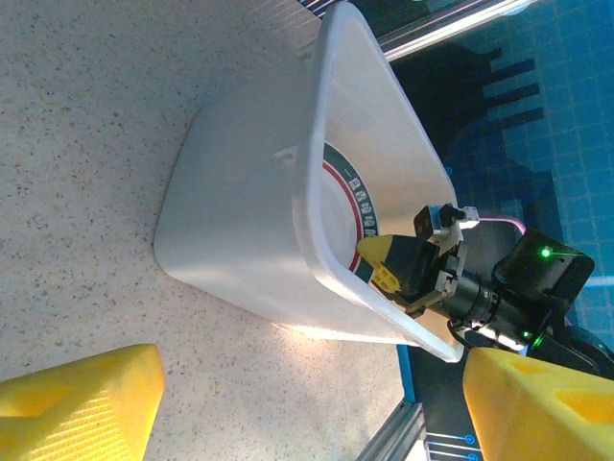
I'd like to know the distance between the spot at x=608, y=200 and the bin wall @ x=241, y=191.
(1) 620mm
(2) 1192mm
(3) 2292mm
1
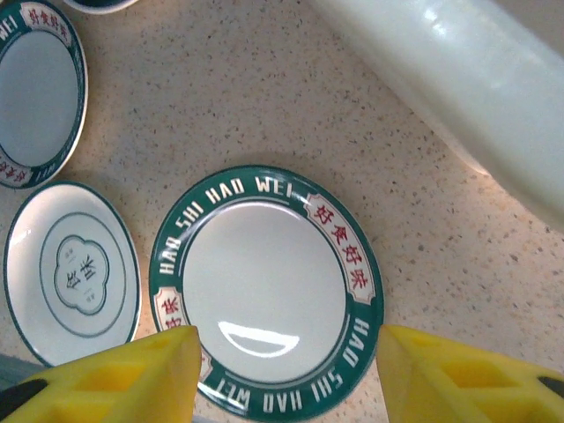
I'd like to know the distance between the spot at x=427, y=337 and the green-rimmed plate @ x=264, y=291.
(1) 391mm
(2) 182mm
2
